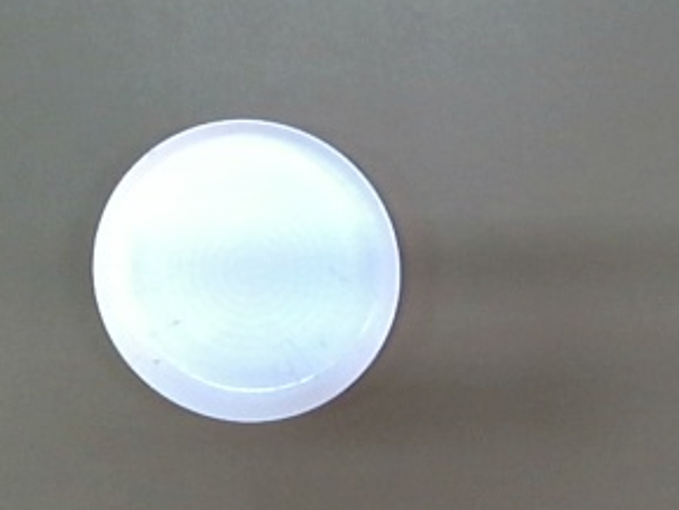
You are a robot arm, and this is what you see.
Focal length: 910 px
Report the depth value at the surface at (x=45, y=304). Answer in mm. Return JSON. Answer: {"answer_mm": 570}
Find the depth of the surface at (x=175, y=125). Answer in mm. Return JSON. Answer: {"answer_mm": 549}
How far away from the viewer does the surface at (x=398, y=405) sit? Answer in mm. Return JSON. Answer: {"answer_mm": 567}
